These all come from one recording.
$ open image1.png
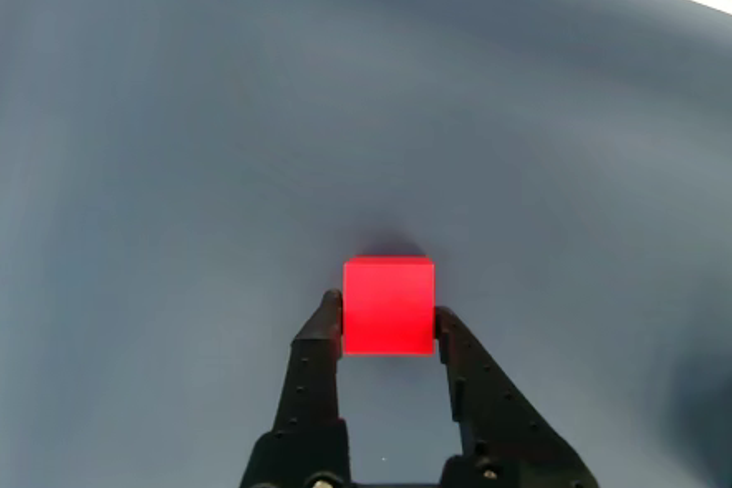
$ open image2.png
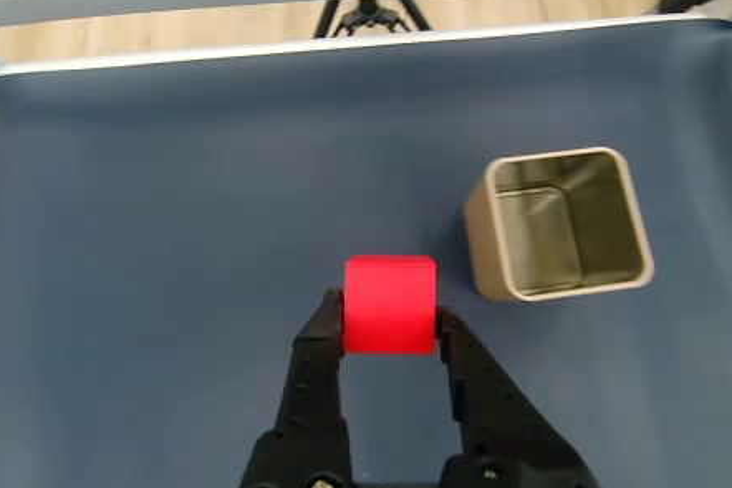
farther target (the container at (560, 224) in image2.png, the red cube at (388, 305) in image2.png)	The container
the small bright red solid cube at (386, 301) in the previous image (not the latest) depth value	5.5 inches
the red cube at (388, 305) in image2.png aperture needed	1.3 inches
